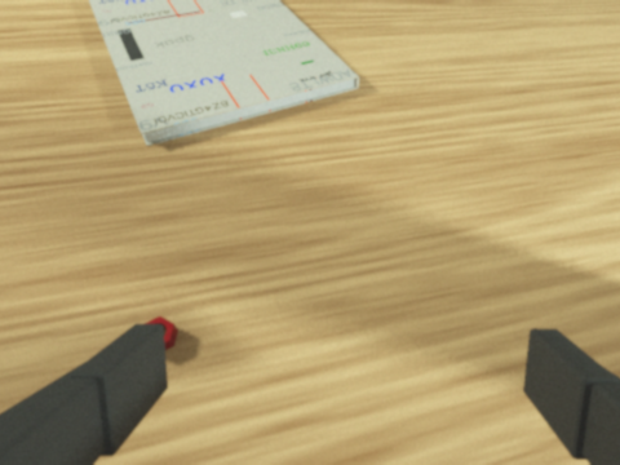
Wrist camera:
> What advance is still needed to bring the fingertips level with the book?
Approximately 20.2 centimeters.
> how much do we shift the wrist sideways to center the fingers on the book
Left 9.9 centimeters.
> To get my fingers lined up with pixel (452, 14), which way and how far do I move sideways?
Right 10.3 centimeters.
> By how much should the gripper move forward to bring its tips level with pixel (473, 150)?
Approximately 15.7 centimeters.
